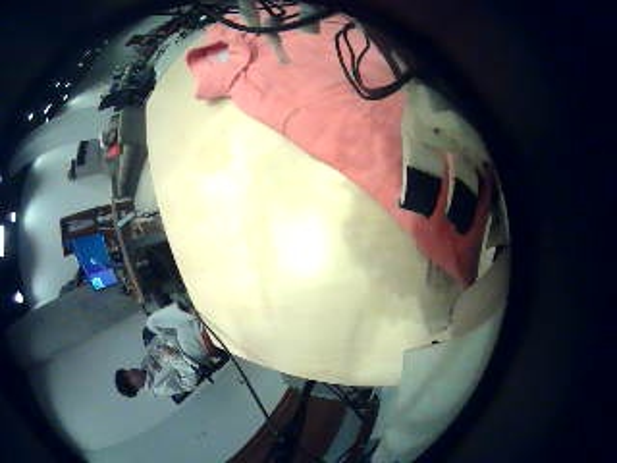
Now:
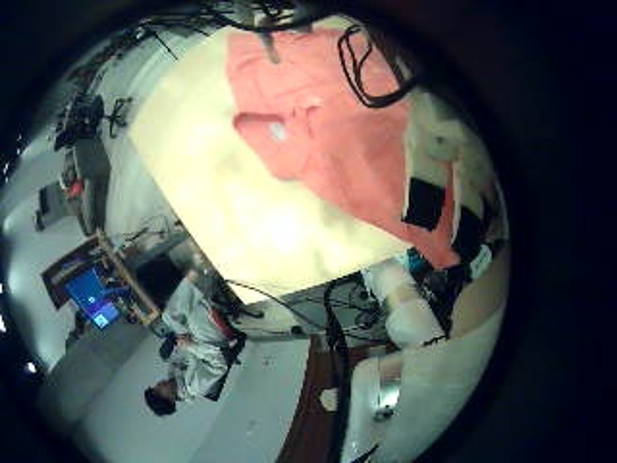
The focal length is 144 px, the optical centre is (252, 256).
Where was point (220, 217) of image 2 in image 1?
[195, 234]
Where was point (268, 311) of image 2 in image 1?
hidden
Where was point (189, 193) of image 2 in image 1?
[170, 189]
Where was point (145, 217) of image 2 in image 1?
hidden
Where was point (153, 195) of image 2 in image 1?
hidden
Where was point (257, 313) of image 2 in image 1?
hidden
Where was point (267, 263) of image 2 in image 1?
[243, 323]
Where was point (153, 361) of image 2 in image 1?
[136, 336]
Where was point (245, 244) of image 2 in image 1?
[219, 285]
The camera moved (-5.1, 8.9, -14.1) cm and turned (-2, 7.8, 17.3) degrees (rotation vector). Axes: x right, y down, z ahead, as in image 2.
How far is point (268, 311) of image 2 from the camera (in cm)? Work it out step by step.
Same point in image 1: hidden, so can't triangulate
Estimated depth ≈ 156.0 cm
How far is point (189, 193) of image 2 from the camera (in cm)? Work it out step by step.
Same point in image 1: (170, 189)
Lens distortion: too large to triangulate
Estimated depth ≈ 34.6 cm
